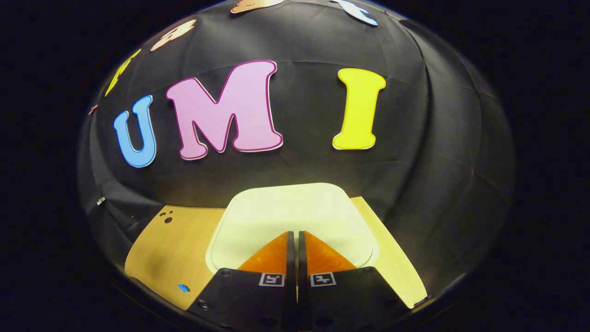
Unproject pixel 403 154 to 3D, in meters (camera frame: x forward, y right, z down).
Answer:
(0.483, 0.443, -0.077)

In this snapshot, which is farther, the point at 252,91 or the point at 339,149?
the point at 339,149

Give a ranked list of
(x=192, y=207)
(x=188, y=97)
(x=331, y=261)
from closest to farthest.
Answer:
(x=331, y=261), (x=188, y=97), (x=192, y=207)

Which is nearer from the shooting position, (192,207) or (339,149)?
(339,149)

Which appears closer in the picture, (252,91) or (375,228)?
(252,91)

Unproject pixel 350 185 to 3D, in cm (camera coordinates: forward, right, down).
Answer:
(55.4, 21.9, 6.5)

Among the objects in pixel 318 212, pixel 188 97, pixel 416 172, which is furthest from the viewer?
pixel 416 172

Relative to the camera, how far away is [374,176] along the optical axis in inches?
21.20

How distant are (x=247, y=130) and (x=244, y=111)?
61 millimetres

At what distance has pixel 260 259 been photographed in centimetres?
8.2

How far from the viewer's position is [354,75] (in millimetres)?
303

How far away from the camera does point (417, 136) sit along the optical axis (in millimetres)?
427

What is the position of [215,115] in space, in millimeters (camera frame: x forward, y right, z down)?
(339, -222, -175)

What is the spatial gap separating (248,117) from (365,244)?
39.6 cm

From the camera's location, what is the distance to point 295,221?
0.172 meters

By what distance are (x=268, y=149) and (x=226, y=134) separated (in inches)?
5.34

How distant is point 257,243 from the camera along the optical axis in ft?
0.456

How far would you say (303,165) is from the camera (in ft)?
1.553

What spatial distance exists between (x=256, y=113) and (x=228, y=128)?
0.301 ft

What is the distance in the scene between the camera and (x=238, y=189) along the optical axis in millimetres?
517

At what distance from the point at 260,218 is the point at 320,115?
1.093 ft

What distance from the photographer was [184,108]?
30.3 centimetres

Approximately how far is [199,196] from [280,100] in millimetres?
541
